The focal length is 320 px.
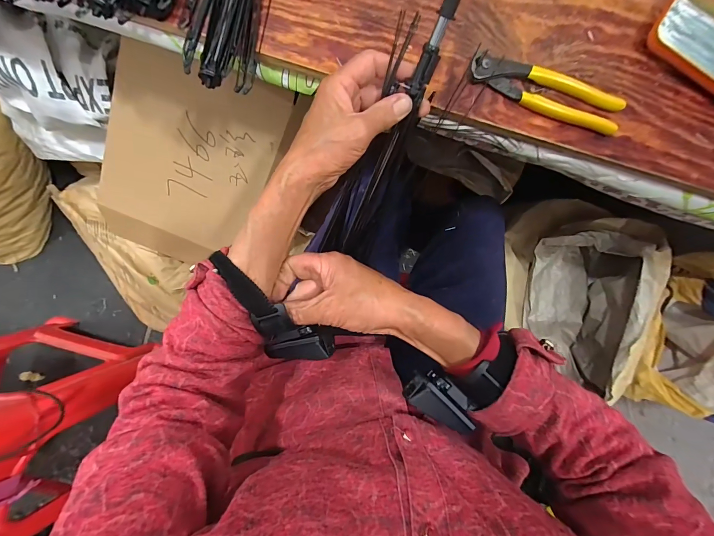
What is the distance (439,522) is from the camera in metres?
0.196

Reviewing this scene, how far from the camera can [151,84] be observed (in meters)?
0.495

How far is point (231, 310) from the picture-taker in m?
0.267

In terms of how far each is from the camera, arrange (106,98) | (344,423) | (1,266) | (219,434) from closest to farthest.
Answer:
(219,434) → (344,423) → (106,98) → (1,266)

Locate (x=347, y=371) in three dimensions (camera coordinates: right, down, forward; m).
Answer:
(-0.010, 0.115, 0.354)

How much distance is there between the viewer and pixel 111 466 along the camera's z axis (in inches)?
7.79

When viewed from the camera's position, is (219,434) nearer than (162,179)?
Yes

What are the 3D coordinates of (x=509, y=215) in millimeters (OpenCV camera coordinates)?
(397, -136, 829)

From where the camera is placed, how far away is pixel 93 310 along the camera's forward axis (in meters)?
0.986

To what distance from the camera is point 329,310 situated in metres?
0.274

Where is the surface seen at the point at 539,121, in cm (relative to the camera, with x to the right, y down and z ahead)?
(19.4, -15.5, 33.7)

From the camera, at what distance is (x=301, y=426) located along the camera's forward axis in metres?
0.316

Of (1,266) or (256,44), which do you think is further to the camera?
(1,266)

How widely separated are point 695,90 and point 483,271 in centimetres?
29.7

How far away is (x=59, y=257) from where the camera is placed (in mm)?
991

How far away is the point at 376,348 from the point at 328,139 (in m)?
0.248

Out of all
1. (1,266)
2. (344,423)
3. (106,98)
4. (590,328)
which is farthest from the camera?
(1,266)

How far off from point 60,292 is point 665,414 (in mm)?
1709

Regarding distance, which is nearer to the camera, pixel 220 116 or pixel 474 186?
pixel 220 116

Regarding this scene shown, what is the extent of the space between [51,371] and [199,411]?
1103mm

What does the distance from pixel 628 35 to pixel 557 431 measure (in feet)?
1.363

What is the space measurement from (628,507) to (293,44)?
478mm

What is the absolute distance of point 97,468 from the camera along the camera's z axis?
0.644 ft
